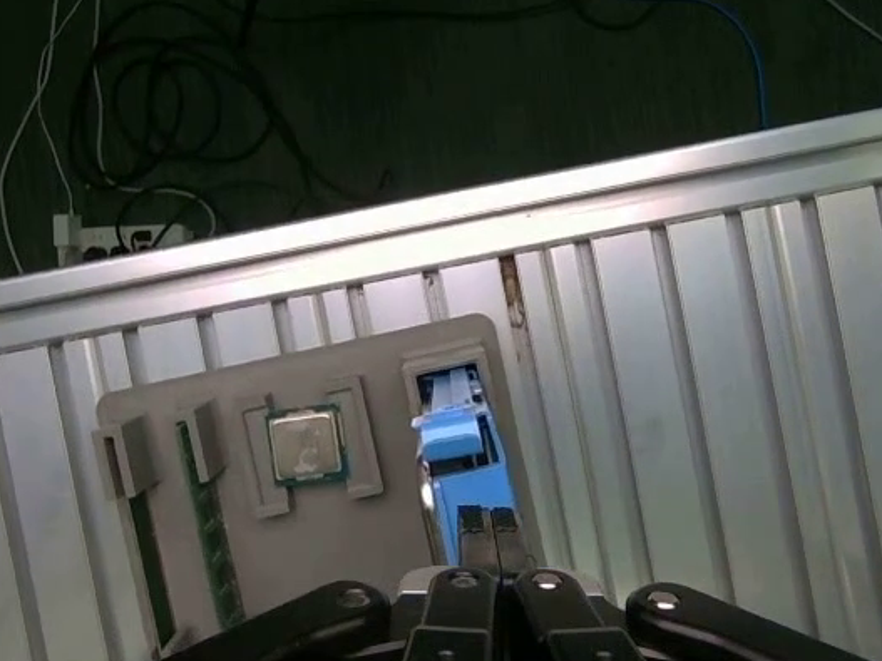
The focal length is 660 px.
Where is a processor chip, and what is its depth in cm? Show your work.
Location: (303, 437)
Edge pixels: (301, 408), (311, 482)
Size in pixels = sqrt((311 - 301)^2 + (482 - 408)^2) = 75 px
Physical size ≈ 3.7 cm
Depth = focal length * physical size / size in pixels = 660 * 3.7 / 75 = 32.6 cm
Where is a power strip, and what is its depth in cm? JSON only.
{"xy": [81, 245], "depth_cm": 116.6}
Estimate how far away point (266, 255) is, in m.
0.345
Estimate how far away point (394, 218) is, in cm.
34.5
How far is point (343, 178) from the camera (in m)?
1.182
